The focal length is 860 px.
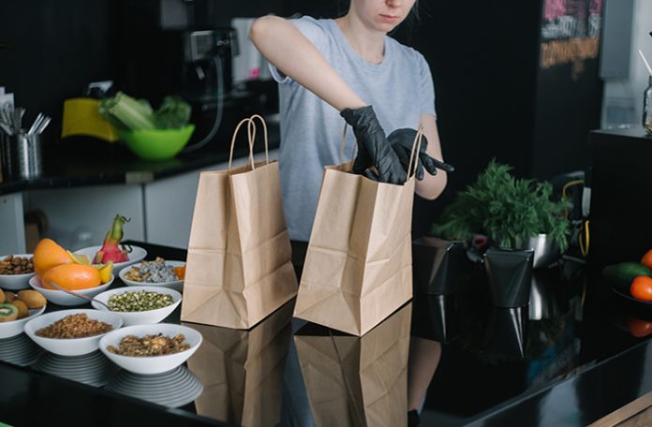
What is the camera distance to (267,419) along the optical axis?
123 cm

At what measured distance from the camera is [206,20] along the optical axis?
12.8ft

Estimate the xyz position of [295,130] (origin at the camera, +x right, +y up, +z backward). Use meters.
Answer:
(-0.08, 0.22, -2.23)

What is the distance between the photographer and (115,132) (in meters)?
3.45

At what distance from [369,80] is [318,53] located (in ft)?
1.25

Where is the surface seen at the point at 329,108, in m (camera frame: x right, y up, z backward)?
(0.01, 0.27, -2.19)

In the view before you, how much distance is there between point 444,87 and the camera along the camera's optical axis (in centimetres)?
399

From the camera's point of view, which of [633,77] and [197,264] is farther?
[633,77]

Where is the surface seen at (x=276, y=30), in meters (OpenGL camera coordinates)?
(-0.11, 0.40, -1.86)

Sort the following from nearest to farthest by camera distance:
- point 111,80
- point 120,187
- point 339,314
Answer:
point 339,314, point 120,187, point 111,80

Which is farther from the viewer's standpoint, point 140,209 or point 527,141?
point 527,141

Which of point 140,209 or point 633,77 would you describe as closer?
point 140,209

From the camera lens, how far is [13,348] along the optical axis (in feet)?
4.79

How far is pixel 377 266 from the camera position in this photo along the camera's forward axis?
1521 millimetres

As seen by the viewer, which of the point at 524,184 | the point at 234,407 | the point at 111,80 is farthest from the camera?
the point at 111,80

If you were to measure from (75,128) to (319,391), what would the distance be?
2.46 m

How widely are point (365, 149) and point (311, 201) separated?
0.67 meters

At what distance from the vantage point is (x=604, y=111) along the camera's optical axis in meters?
4.59

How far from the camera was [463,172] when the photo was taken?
13.2 ft

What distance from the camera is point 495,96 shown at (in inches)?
154

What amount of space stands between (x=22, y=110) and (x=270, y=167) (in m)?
1.82

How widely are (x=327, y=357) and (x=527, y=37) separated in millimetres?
2701

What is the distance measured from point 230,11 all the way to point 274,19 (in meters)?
2.44
